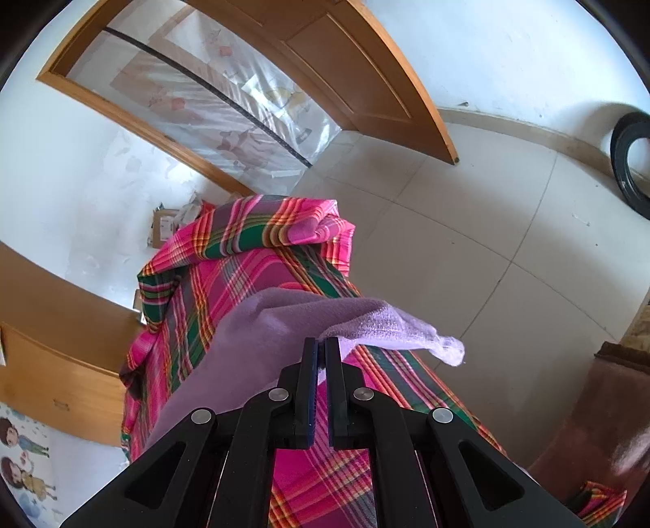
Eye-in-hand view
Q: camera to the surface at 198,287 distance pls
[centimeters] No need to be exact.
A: 33 centimeters or so.
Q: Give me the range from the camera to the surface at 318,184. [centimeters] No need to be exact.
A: 152 centimeters.
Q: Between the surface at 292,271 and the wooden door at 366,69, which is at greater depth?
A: The wooden door at 366,69, by depth.
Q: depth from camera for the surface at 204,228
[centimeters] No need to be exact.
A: Estimated at 33 centimeters.
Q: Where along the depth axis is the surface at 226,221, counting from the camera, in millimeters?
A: 317 millimeters from the camera.
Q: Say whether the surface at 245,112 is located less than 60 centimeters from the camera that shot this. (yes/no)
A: no
